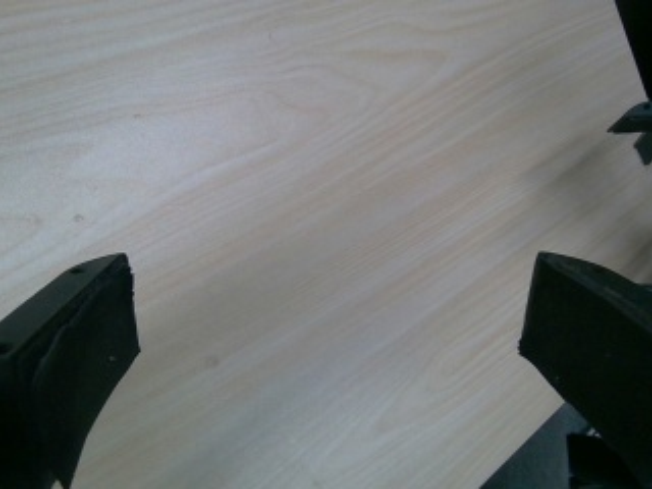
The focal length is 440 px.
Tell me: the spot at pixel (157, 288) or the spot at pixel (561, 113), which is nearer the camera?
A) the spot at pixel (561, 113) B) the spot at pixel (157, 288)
B
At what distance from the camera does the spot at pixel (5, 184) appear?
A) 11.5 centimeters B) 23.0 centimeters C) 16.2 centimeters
C
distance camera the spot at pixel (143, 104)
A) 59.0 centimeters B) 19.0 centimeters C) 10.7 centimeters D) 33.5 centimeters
B
